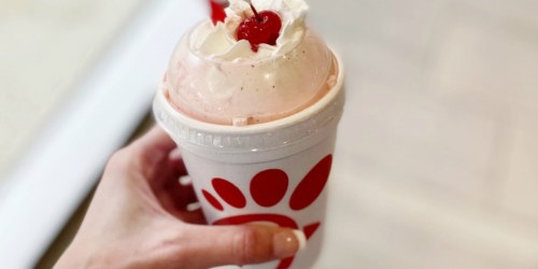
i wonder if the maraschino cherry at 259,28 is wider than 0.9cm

yes

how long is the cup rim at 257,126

8.2cm

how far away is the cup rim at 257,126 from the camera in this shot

40.7cm

